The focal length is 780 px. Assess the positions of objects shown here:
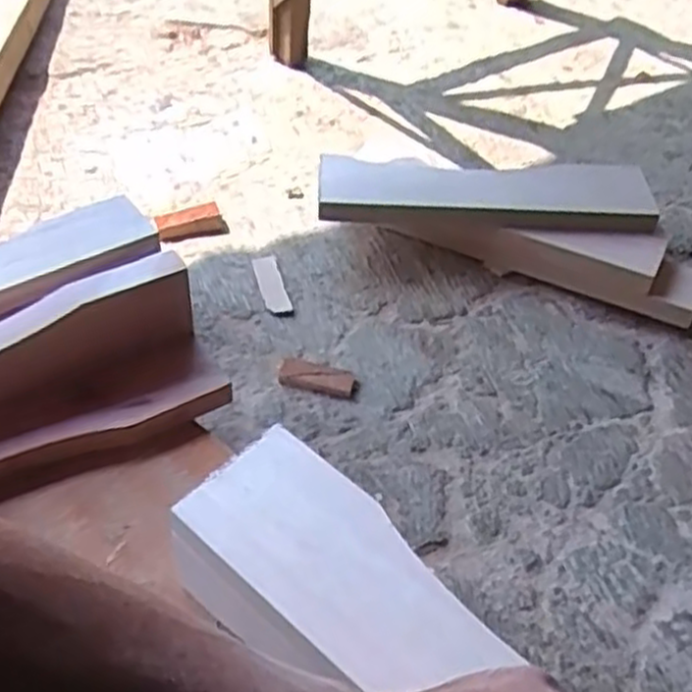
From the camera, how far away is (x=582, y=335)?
0.74 meters

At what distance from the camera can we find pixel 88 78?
1013 millimetres

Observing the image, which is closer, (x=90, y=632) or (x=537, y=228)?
(x=90, y=632)

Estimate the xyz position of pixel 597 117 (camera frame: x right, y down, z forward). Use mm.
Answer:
(326, -296, 1011)

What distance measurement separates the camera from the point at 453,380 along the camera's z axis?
0.70 meters

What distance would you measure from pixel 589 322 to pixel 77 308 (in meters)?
0.47

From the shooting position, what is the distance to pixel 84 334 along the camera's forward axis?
0.54 meters

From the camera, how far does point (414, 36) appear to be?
1127mm

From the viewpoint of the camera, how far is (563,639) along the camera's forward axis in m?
0.54

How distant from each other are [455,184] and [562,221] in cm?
10.8

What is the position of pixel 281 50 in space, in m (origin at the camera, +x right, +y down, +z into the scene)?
(-0.086, -0.394, 1.047)

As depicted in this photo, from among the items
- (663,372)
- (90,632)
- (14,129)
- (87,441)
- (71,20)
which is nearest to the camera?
(90,632)

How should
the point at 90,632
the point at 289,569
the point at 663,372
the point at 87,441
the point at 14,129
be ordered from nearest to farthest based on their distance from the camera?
the point at 90,632
the point at 289,569
the point at 87,441
the point at 663,372
the point at 14,129

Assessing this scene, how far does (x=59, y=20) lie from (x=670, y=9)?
0.94 m

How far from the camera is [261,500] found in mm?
434

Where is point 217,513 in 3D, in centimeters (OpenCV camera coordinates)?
(-7.0, 9.1, 42.6)

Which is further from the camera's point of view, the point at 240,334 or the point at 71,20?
the point at 71,20

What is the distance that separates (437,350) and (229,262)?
0.752 feet

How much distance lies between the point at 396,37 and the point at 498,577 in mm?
822

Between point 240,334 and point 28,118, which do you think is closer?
point 240,334

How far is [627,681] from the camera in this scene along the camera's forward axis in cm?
52.2

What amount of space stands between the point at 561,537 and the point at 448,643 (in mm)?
241

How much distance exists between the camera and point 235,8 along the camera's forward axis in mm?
1151
